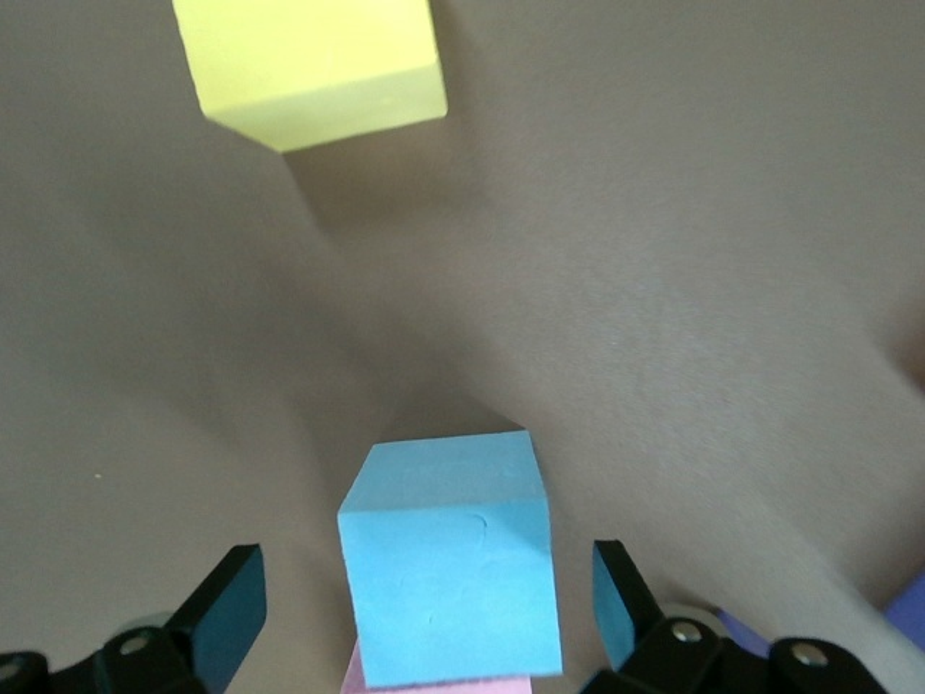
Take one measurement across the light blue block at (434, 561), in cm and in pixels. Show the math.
Physical span ~ 6.0 cm
Endpoints: (347, 570), (550, 551)
Span in the image = sqrt((550 - 347)**2 + (570 - 551)**2) = 204 px
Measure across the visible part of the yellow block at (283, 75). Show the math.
Physical span ~ 6.3 cm
Endpoints: (192, 75), (441, 75)
Span in the image = 441 - 192 = 249 px
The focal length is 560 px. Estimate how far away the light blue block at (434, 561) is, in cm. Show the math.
Depth = focal length * physical span / span in the image = 560 * 6.0 / 204 = 16.5 cm
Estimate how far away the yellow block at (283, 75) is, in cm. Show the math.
Depth = focal length * physical span / span in the image = 560 * 6.3 / 249 = 14.2 cm
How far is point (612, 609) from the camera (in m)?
0.129
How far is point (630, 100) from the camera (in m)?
0.196
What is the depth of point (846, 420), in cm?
21.5
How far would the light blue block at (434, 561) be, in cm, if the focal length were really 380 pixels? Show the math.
Depth = focal length * physical span / span in the image = 380 * 6.0 / 204 = 11.2 cm
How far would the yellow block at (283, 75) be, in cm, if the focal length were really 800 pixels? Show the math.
Depth = focal length * physical span / span in the image = 800 * 6.3 / 249 = 20.2 cm
